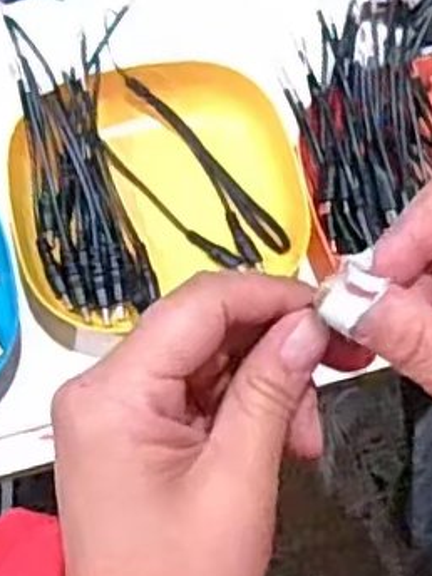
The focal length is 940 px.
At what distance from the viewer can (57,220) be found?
0.455 meters

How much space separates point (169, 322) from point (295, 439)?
0.063m

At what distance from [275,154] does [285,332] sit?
0.210 metres

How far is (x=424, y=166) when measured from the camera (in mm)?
474

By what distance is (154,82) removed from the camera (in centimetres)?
50.2

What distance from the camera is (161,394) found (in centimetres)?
25.3

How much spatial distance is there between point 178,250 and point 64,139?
0.257 ft

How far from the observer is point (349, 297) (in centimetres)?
25.8

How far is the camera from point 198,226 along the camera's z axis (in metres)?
0.472

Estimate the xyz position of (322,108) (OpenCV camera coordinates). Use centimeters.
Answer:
(5.3, -9.0, 46.6)

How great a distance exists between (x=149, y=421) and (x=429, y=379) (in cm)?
7.5

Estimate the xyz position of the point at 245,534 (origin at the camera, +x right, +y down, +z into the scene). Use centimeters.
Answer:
(0.8, 6.6, 25.7)

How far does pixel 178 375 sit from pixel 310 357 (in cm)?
4.2

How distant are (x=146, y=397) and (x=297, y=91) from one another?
0.846 ft

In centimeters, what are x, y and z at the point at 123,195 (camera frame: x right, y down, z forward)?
(-4.7, -4.7, 47.4)

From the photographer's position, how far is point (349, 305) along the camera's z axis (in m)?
0.258

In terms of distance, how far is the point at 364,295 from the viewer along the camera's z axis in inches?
10.07

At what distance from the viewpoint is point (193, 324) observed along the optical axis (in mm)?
257
